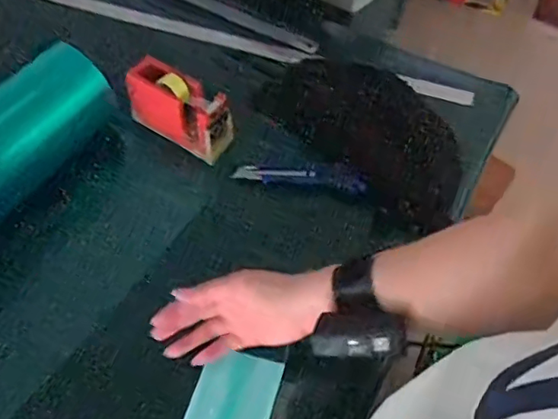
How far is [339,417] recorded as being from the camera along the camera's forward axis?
0.528 m

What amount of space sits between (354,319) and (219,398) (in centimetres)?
18.3

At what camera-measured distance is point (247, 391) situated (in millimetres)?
535

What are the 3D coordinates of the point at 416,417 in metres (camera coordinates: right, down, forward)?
(0.080, 0.122, 0.311)

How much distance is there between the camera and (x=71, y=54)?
0.606 m

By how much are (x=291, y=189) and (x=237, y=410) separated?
0.887 feet

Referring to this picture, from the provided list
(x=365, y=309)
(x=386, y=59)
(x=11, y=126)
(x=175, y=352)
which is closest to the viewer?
(x=365, y=309)

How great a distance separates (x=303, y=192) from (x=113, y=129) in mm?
246

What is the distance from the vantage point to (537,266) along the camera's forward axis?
0.373 metres

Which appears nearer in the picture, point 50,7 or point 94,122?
point 94,122

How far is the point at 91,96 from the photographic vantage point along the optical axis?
0.628 metres

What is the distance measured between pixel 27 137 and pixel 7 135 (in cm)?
2.0

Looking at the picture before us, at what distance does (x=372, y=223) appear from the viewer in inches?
25.35

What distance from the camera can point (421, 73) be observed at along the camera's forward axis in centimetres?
77.2

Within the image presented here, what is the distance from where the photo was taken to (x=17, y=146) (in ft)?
2.018

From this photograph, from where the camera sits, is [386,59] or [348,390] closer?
[348,390]

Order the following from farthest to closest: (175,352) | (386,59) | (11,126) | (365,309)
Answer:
(386,59)
(11,126)
(175,352)
(365,309)

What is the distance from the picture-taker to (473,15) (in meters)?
1.973

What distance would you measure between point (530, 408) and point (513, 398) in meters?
0.014

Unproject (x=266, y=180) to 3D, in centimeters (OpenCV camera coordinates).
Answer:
(-1.6, -3.5, 66.1)

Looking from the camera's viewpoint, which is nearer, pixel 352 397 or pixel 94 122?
pixel 352 397

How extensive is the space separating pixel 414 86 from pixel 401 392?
508mm

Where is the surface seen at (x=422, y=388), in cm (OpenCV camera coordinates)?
(8.7, 10.9, 32.3)
